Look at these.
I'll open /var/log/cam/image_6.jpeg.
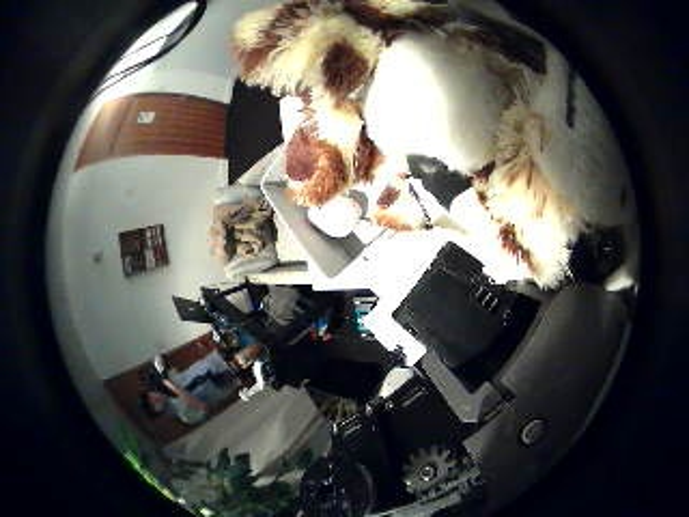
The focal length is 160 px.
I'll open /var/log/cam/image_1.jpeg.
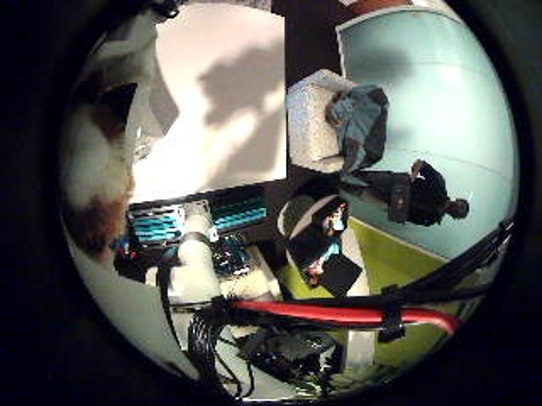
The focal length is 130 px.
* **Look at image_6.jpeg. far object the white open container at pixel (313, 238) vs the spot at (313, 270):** spot at (313, 270)
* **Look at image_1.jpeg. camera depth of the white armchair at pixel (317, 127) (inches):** 39
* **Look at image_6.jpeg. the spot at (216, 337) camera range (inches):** 41
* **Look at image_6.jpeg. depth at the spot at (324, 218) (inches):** 15
